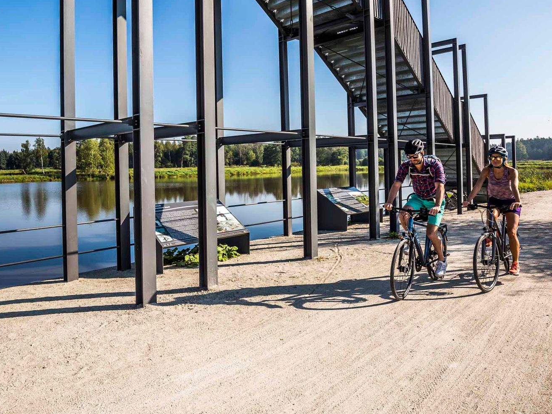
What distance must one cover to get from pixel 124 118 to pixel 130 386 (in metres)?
4.19

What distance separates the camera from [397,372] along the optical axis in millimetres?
3507

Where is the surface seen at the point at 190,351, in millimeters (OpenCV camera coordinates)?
(-765, 1293, 3810)

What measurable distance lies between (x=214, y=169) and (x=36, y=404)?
3596mm

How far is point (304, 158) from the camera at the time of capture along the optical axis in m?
7.96

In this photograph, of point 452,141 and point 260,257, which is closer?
point 260,257

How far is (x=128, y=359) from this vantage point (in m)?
3.61

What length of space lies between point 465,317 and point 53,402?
408 centimetres

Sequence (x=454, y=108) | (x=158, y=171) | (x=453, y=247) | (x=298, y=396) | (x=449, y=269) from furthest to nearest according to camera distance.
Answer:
(x=158, y=171) → (x=454, y=108) → (x=453, y=247) → (x=449, y=269) → (x=298, y=396)

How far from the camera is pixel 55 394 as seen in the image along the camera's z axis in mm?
2943

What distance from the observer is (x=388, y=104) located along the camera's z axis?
36.1 ft

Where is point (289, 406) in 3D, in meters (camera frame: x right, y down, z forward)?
(0.08, 1.33, 2.93)

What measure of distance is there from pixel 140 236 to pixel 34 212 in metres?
23.1

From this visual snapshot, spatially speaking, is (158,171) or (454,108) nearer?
(454,108)

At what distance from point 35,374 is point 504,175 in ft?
20.0

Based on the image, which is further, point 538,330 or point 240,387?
point 538,330

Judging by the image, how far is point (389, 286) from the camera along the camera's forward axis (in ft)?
20.5

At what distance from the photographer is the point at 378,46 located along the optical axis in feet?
43.9

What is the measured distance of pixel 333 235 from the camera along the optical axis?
37.0 ft

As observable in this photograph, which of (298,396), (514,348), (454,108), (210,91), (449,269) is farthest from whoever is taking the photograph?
(454,108)

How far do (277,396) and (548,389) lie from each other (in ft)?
6.21

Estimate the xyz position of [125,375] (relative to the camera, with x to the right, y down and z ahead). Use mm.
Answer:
(-1191, 1326, 3306)

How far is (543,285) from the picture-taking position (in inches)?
246
